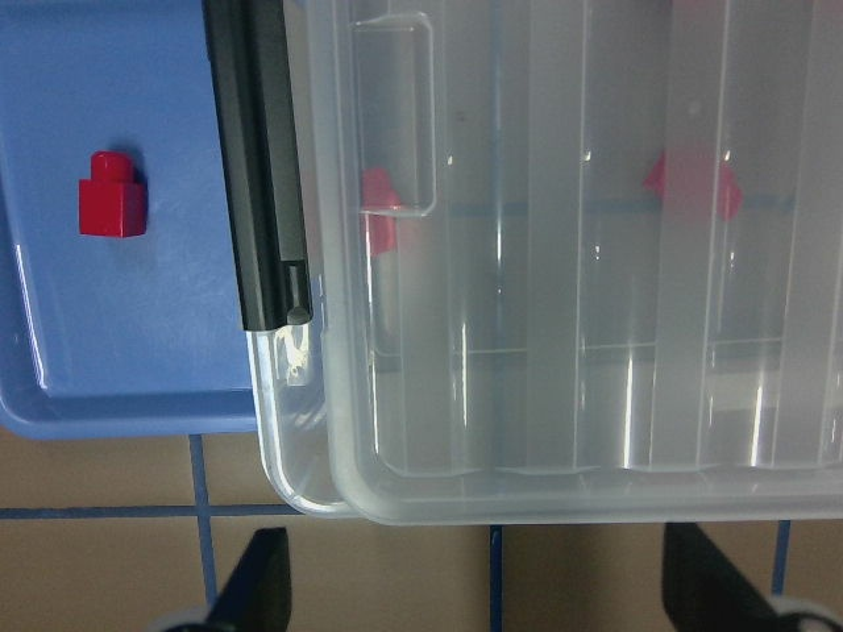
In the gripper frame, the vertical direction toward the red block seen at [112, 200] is up.
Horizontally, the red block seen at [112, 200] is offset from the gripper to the left.
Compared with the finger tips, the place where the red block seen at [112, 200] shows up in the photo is higher.
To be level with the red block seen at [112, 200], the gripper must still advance 272 mm.
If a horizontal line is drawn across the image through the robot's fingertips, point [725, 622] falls below it.
